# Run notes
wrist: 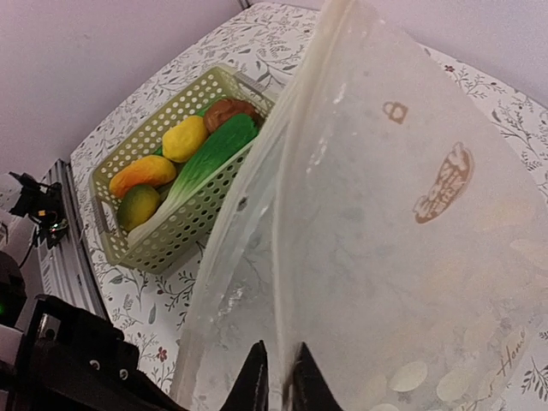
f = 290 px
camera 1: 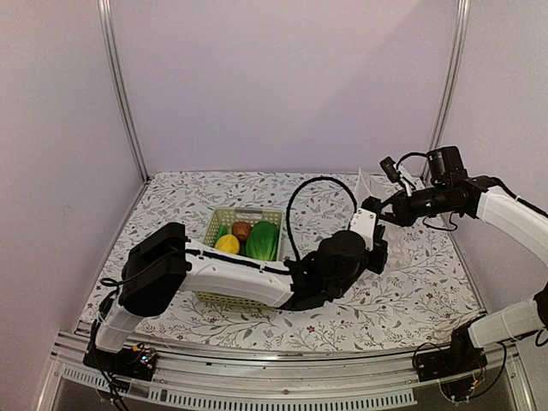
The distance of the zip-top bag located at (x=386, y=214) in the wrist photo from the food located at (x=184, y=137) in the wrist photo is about 295 mm.
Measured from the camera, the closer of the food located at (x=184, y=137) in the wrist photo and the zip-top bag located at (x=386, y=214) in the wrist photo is the zip-top bag.
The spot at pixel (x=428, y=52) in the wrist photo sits 423 mm from the camera.
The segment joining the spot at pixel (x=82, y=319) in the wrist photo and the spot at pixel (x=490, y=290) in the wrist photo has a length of 347 mm.
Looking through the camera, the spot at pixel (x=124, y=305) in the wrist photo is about 375 mm away.
